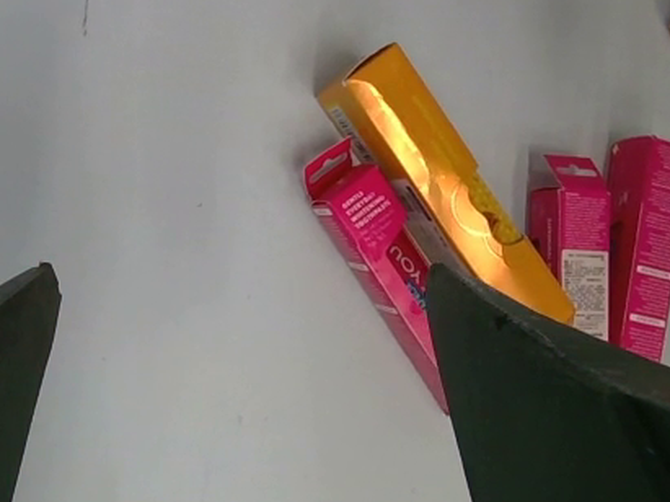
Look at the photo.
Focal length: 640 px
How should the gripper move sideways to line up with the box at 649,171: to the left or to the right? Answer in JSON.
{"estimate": "right"}

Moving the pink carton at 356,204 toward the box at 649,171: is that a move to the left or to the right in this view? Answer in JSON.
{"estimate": "right"}

